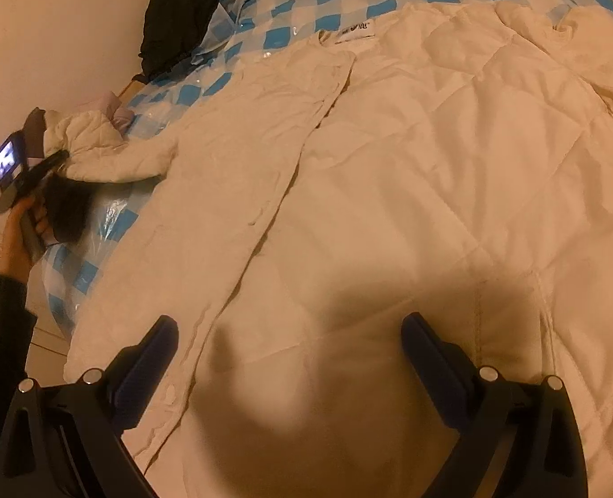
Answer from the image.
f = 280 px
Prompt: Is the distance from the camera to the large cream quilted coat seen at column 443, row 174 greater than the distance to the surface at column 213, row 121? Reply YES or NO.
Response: NO

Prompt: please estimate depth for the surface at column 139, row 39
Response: 0.575 m

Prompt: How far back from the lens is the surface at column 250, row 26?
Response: 0.469 m

